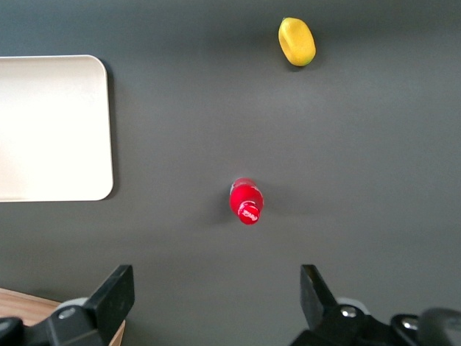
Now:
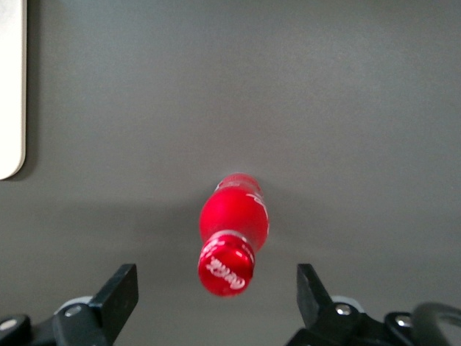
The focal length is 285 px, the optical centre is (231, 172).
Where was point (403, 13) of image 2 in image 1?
[321, 76]
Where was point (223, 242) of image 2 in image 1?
[245, 203]
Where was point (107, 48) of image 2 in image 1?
[156, 114]
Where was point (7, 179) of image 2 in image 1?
[104, 198]
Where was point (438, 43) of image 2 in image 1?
[343, 90]
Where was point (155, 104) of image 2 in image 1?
[188, 143]
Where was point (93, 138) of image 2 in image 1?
[152, 167]
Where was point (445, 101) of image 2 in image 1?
[351, 122]
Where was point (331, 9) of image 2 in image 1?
[281, 78]
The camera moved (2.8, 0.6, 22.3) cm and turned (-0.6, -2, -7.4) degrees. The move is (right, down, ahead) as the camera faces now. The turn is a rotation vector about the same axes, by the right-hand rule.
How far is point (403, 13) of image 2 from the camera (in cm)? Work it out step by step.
Same point in image 1: (321, 76)
Lens distortion: small
Without the rotation = (321, 76) rotated by (0.6, 2, 7.4) degrees = (344, 85)
Disparity in y = 85 - 13 = 72 px
Pixels from centre = 85 - 172 = -87 px
Depth = (focal length × move down - pixels from centre × move ahead) / disparity = (285 × 0.6 - (-87) × 22.3) / 72 = (171 - (-1940.1)) / 72 = 2111.1 / 72 = 29.3 cm
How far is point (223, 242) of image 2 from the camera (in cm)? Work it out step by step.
Same point in image 1: (245, 203)
Lens distortion: small
Without the rotation = (245, 203) rotated by (0.6, 2, 7.4) degrees = (251, 202)
Disparity in y = 202 - 242 = -40 px
Pixels from centre = 202 - 172 = 30 px
Depth = (focal length × move down - pixels from centre × move ahead) / disparity = (285 × 0.6 - 30 × 22.3) / (-40) = (171 - 669) / (-40) = -498 / (-40) = 12.4 cm
